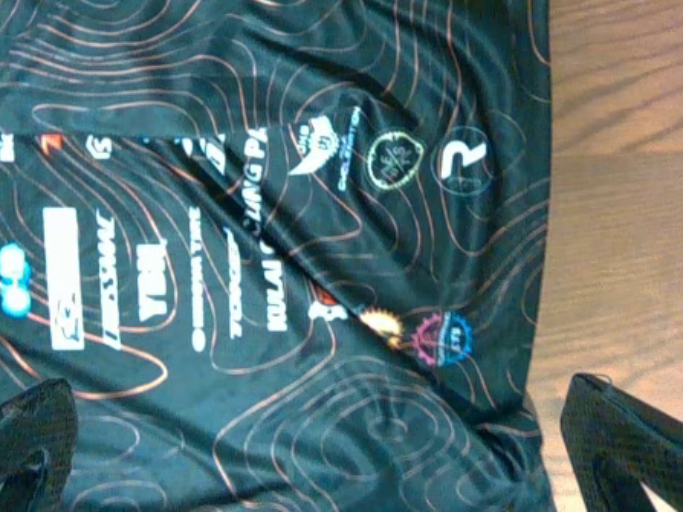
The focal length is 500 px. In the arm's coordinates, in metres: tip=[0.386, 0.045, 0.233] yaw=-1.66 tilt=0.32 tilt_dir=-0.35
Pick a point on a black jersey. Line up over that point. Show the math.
Black jersey: at (191, 162)
Going straight down, the gripper lands at: (285, 242)
Error right in the picture: about -0.061 m
Error up in the picture: about 0.052 m
Picture right, in the arm's axes = (cos(yaw), sin(yaw)) = (cos(-1.66), sin(-1.66)) = (-0.089, -0.996)
Picture up, in the arm's axes = (-sin(yaw), cos(yaw)) = (0.996, -0.089)
Move = error right * picture right + error up * picture up = -0.061 * (-0.089, -0.996) + 0.052 * (0.996, -0.089) = (0.057, 0.056) m
Goal = tip + move = (0.386, 0.045) + (0.057, 0.056) = (0.443, 0.101) m
Length of the move = sqrt(0.057^2 + 0.056^2) = 0.080 m
Lined up to begin with (within 0.02 m)? 0.080 >= 0.02, so no
